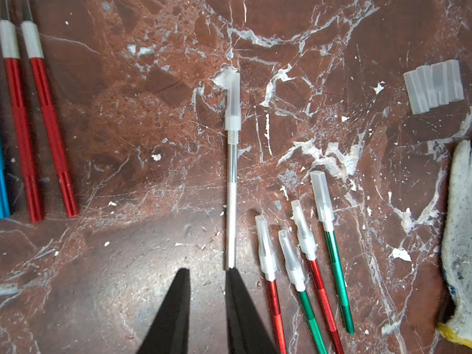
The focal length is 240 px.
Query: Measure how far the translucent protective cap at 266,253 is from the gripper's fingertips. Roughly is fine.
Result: 10 cm.
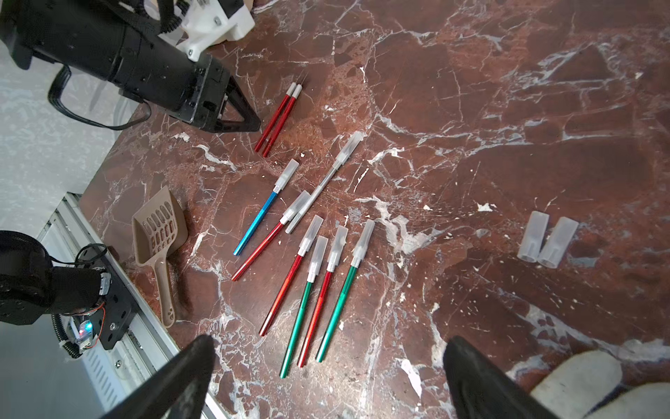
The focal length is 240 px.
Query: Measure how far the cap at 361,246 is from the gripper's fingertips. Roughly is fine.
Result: 16 cm.
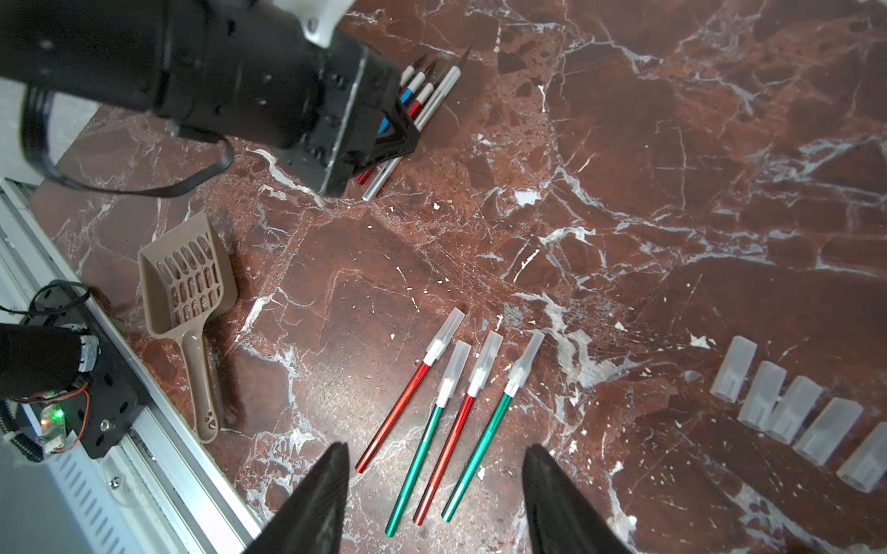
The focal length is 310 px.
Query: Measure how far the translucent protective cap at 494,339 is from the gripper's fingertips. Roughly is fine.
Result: 15 cm.
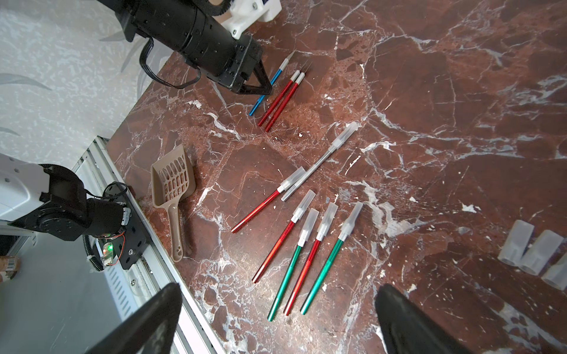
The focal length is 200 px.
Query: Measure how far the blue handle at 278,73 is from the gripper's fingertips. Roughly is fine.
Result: 36 cm.
